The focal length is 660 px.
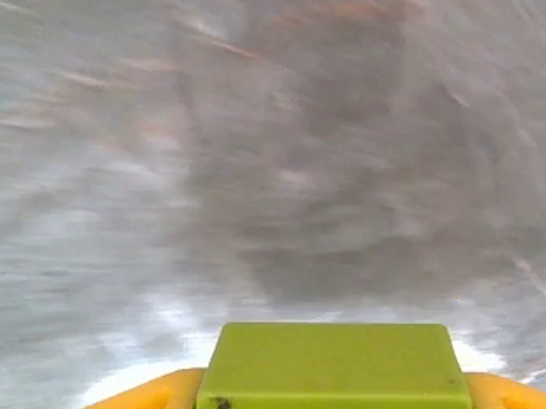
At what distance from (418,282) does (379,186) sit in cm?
2.1

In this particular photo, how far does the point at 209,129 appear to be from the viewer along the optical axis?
122mm

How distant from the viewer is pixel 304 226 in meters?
0.126

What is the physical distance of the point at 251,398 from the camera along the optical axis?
0.075m

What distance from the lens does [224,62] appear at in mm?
119

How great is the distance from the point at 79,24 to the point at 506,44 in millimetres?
77

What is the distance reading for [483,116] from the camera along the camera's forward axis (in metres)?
0.118

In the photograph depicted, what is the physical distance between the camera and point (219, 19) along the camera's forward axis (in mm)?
117

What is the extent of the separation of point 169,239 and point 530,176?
0.070 meters

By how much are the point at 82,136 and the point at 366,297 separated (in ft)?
0.203

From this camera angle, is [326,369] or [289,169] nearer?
[326,369]

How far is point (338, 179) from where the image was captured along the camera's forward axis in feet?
0.404

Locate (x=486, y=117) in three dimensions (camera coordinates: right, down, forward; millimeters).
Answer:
(40, -16, 118)

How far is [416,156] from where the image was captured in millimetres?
121

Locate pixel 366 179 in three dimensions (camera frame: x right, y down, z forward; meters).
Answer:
(0.018, -0.005, 0.123)

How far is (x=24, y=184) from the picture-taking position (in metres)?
0.128

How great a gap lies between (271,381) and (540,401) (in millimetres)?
33

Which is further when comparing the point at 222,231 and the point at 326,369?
the point at 222,231

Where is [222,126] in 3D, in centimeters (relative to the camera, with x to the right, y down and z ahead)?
(-0.9, -1.5, 12.2)

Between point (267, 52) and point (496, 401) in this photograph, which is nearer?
point (496, 401)
